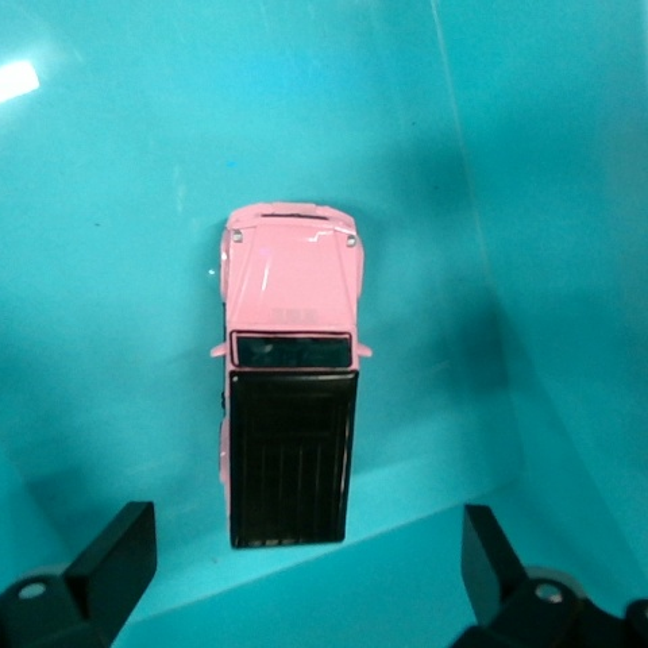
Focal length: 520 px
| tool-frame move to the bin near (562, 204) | right: 3.0 inches, then up: 3.8 inches, then forward: 0.2 inches |
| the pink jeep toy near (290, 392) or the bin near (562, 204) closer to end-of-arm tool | the pink jeep toy |
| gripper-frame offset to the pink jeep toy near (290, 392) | left: 0.3 inches, then up: 1.4 inches, then forward: 0.6 inches |
